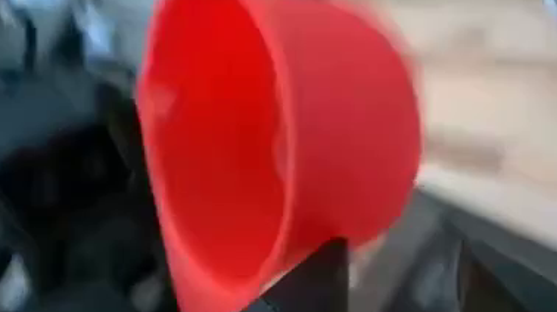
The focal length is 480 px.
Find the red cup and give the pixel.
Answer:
(280,131)

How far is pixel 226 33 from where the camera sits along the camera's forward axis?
0.143 metres

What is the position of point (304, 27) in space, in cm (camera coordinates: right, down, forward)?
(0.6, -2.7, 10.2)

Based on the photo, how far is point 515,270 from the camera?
0.260ft

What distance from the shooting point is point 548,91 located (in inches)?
16.28

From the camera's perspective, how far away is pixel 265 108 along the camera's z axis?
16.1cm

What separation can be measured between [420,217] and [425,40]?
0.733ft

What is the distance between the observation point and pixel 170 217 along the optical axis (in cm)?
15.1

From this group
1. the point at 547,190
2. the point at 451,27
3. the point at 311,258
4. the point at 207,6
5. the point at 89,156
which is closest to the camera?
the point at 311,258

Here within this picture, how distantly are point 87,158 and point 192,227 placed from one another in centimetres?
7.3

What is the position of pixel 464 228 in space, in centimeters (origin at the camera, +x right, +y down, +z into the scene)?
(16.8, 6.5, 40.6)

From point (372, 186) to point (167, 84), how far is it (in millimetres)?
75

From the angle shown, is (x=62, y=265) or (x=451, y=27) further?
(x=451, y=27)

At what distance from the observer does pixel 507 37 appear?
47.1cm

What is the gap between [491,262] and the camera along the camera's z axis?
0.274ft

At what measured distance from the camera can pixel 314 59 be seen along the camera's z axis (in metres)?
0.099

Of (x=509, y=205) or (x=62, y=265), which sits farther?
(x=509, y=205)

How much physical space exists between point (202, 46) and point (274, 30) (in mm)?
54
